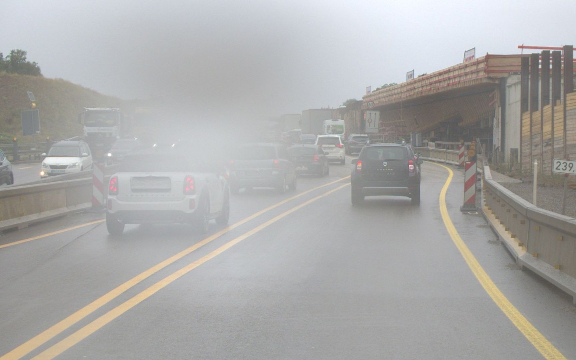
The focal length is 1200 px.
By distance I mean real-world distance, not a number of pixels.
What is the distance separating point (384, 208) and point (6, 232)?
1147cm

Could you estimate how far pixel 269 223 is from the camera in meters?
23.9

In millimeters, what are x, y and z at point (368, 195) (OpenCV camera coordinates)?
(2034, 386, 30316)

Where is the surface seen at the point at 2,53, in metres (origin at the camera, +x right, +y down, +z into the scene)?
(-4.75, -2.10, 19.90)

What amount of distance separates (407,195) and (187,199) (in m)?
11.4

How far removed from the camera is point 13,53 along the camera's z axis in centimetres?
2002

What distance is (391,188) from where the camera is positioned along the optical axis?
3016 cm

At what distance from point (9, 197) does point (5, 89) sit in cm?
180

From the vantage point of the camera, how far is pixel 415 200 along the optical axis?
95.4 ft

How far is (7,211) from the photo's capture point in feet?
65.9

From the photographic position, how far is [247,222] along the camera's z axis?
80.5 feet

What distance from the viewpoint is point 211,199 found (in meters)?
20.8

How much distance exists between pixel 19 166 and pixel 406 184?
11.6m

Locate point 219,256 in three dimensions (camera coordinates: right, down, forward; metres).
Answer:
(-0.99, 1.10, 17.17)

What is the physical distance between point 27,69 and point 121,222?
302cm

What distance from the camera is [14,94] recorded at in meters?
20.1

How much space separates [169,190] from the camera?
67.8 feet

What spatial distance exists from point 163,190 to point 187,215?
59cm
